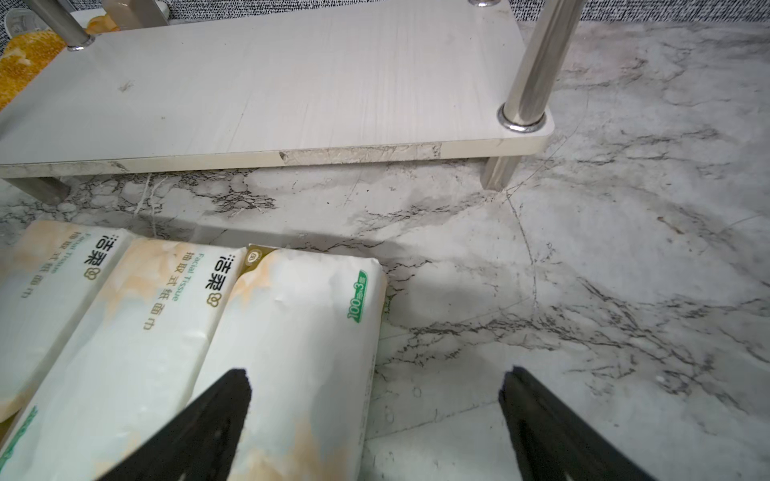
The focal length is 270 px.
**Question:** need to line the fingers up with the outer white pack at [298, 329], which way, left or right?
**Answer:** left

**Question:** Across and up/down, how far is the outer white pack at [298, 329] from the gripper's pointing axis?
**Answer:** 42 millimetres left and 20 millimetres down

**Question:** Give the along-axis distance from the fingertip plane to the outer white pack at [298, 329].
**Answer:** approx. 45 millimetres

